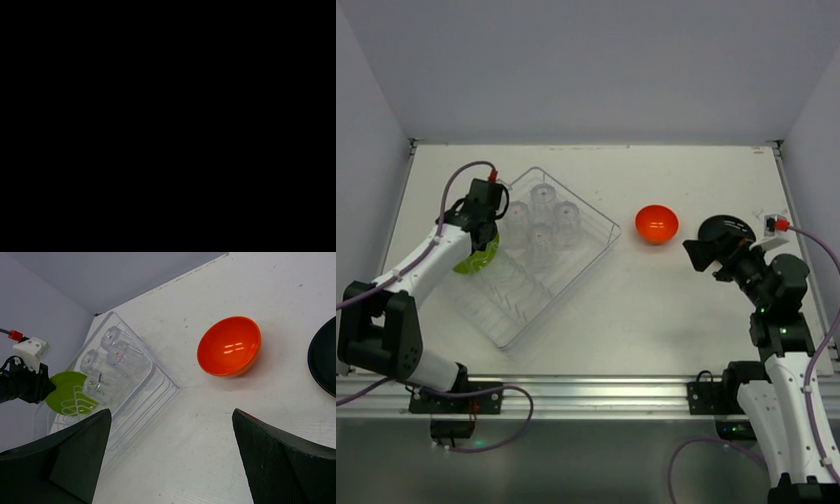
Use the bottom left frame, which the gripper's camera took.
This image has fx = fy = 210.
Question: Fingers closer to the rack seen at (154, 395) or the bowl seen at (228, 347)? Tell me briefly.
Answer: closer: the bowl

